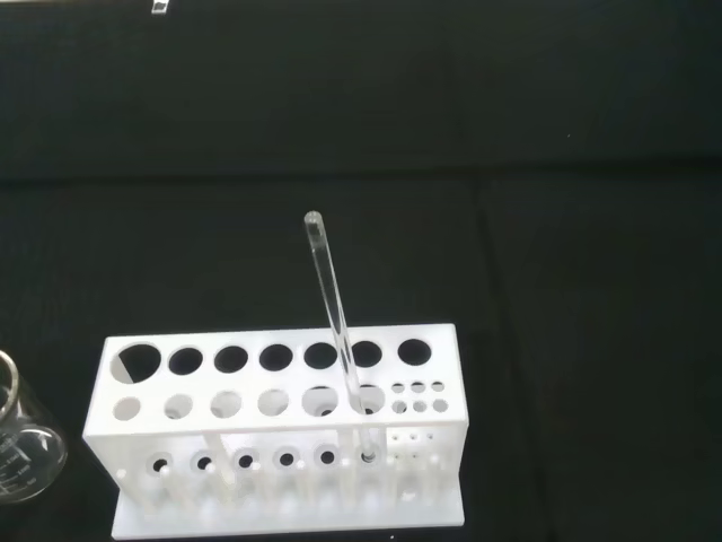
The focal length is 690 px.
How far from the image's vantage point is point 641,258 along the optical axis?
1.975 ft

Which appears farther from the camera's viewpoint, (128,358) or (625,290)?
(625,290)

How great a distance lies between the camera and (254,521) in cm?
45.5

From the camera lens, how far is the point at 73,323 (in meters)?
0.562

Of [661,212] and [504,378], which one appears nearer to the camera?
[504,378]

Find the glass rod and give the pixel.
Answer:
(336, 316)

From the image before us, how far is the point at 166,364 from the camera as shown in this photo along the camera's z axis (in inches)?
17.10

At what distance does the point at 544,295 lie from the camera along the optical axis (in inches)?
22.70

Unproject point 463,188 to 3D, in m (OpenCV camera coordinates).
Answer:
(0.094, -0.080, 0.660)

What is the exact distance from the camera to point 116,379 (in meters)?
0.430

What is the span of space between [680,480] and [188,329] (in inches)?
14.93

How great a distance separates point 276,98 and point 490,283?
0.326 metres

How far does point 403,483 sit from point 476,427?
7.2cm

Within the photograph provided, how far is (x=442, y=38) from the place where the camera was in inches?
32.25

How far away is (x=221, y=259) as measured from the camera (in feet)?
1.981

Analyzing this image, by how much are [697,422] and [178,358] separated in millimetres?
368

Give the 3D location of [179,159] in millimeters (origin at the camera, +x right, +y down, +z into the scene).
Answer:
(-183, -111, 687)

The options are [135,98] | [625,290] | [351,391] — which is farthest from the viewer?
[135,98]
